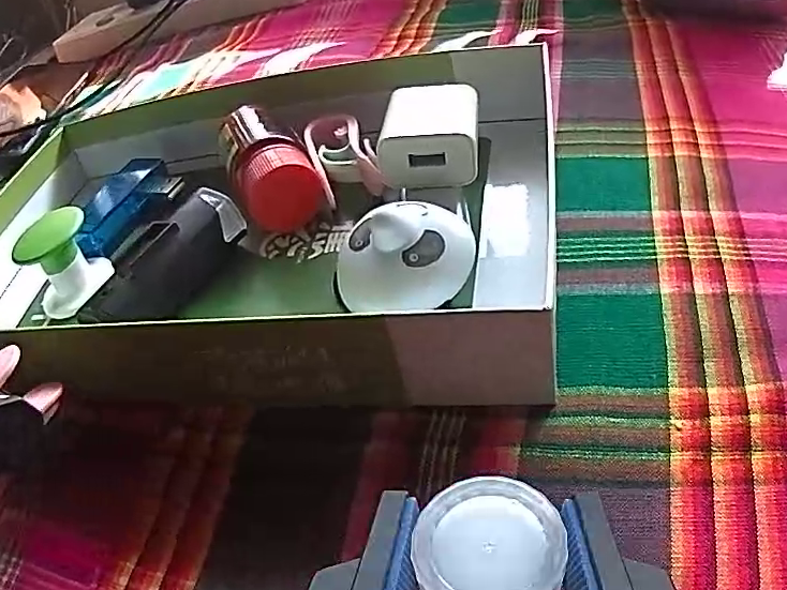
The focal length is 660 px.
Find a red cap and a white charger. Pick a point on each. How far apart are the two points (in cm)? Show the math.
Red cap: pixel (281, 191), depth ≈ 21.7 cm
White charger: pixel (430, 133), depth ≈ 20.7 cm
Difference in the image plane ≈ 5.5 cm
Depth difference = 21.7 - 20.7 = 1.0 cm
Straight-line distance = √(difference in the image plane² + depth difference²) = √(5.5² + 1.0²) = 5.6 cm
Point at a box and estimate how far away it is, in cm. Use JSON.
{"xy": [484, 350], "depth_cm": 15.6}
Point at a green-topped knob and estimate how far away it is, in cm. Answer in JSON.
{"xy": [48, 240], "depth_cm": 20.5}
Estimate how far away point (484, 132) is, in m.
0.261
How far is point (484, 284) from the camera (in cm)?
20.3
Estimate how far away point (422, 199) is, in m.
0.221
